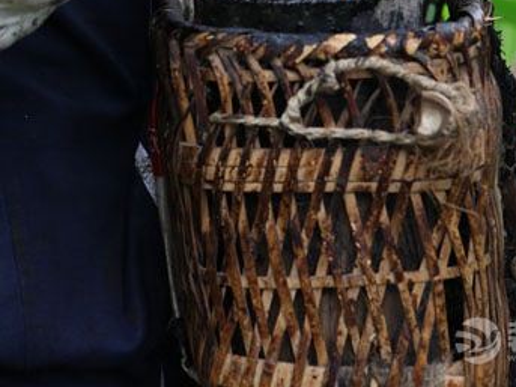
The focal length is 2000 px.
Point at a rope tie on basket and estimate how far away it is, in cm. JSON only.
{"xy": [330, 83], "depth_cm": 116.1}
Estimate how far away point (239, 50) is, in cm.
117.9
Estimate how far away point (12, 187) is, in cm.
123.8
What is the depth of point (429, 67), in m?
1.179
